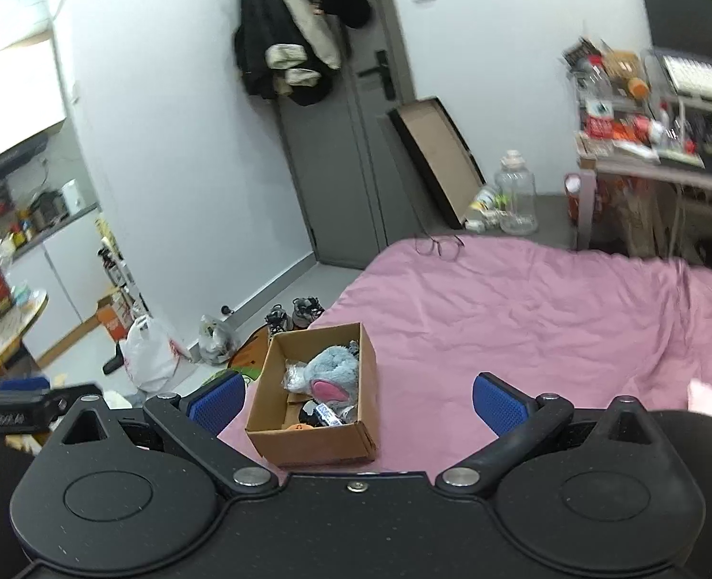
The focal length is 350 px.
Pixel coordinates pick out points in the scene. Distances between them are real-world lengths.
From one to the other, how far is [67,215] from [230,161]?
1.51 m

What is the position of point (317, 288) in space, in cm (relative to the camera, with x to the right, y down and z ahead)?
(-19.9, -0.8, 183.9)

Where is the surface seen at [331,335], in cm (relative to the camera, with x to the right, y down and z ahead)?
(-3.9, 7.5, 57.5)

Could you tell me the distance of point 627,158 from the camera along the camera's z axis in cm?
56.7

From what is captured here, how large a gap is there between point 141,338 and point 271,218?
0.87 meters

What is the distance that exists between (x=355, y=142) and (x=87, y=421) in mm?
1584

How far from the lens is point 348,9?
1.04 m

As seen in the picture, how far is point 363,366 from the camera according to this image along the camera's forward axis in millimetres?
488

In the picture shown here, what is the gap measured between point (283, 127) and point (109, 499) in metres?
1.88

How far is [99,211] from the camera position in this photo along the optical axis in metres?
1.96

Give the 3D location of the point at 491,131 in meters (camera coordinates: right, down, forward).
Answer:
(0.492, -0.570, 1.137)

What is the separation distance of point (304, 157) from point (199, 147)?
55.4 centimetres

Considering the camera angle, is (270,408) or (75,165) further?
(75,165)

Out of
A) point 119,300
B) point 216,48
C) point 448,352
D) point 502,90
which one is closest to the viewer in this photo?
point 448,352

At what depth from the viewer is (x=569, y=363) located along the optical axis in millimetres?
468

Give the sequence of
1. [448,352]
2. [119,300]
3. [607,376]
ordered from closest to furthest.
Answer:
[607,376] < [448,352] < [119,300]

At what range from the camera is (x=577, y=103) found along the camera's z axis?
2.609ft

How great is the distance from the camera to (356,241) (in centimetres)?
183.2

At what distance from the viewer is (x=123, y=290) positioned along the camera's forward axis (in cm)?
157.6

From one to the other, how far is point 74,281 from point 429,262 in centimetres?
234.2

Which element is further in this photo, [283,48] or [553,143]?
[283,48]

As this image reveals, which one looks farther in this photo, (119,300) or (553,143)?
(119,300)

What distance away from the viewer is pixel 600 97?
0.55 m
